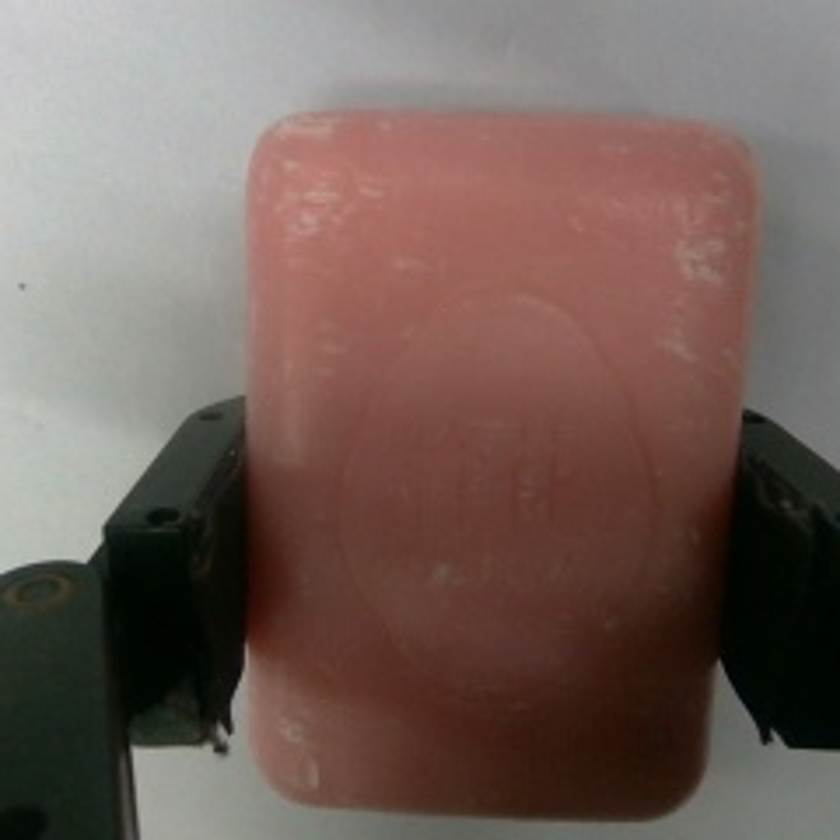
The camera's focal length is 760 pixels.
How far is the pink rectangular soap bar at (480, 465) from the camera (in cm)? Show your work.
True size: about 4.4 cm
Endpoints: (250, 460), (733, 472)
Apparent size = sqrt((733 - 250)^2 + (472 - 460)^2) = 483 px
Distance = focal length * true size / apparent size = 760 * 4.4 / 483 = 6.9 cm
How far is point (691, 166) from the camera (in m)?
0.064
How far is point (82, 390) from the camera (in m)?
0.108
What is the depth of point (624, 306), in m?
0.065
